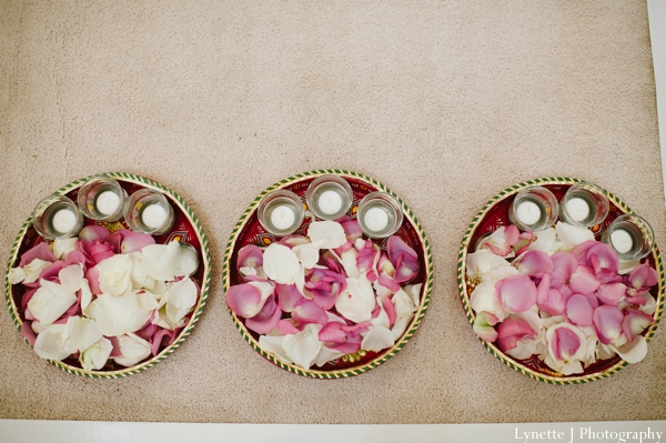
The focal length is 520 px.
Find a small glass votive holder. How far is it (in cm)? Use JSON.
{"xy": [57, 218], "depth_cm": 70.4}
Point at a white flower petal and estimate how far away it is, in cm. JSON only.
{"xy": [119, 313], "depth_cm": 65.8}
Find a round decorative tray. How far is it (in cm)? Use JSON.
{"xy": [264, 239], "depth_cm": 70.9}
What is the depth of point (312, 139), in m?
0.80
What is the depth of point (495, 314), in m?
0.67
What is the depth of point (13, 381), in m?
0.75
